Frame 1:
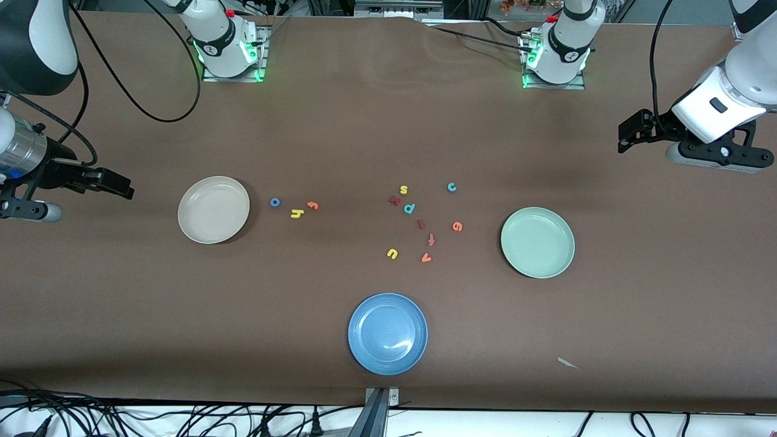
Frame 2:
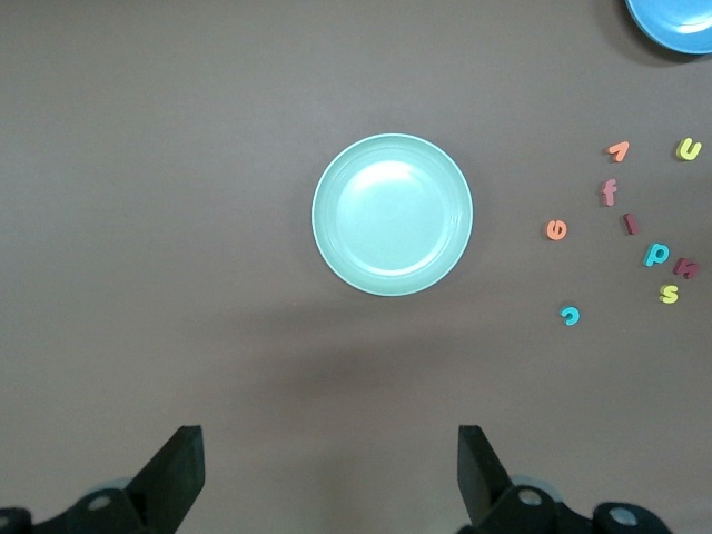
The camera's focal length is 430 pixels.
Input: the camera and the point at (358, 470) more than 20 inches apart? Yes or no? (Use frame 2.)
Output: Yes
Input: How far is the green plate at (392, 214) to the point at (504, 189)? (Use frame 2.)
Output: Approximately 5.8 inches
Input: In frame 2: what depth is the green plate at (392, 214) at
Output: Approximately 21.4 inches
